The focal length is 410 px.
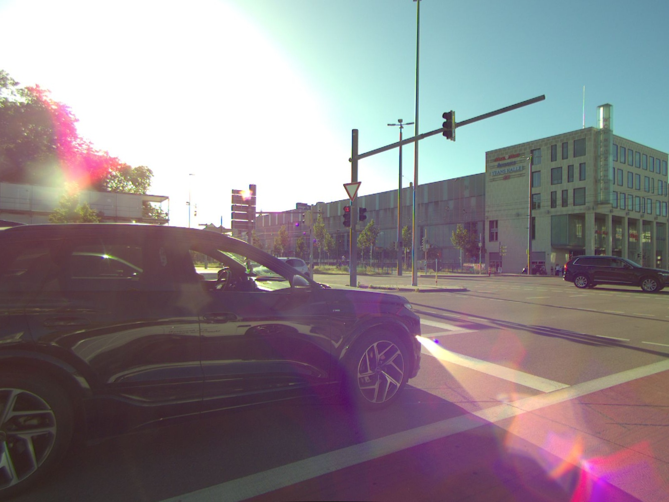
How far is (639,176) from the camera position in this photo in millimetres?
69142

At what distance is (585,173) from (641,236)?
27087mm

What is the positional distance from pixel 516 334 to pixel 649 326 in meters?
3.65

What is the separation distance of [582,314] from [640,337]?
284 centimetres

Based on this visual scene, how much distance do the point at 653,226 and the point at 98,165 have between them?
9586 centimetres

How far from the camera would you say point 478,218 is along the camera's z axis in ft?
247

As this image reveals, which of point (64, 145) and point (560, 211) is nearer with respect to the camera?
point (64, 145)

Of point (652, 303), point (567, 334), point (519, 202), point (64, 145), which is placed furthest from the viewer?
point (519, 202)

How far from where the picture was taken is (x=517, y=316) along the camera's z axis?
999 cm

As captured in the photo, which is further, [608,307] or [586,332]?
[608,307]

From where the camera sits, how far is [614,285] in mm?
22763

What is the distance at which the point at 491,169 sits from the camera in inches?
2866

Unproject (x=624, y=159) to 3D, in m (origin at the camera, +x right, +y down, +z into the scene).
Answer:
(46.52, -14.06, 66.24)

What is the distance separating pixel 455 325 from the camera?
8.50 metres

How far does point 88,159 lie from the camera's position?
175 feet

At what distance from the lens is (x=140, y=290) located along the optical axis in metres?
2.95

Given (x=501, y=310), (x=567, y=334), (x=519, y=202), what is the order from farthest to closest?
(x=519, y=202)
(x=501, y=310)
(x=567, y=334)

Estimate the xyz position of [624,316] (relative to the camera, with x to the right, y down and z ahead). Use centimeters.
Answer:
(717, 157, 1017)

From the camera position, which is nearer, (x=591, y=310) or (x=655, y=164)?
(x=591, y=310)

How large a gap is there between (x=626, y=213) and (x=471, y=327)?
73.8 metres

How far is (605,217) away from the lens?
6295 cm

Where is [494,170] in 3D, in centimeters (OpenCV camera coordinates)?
(2790, -1349, 7225)

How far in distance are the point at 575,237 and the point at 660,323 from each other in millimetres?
63129
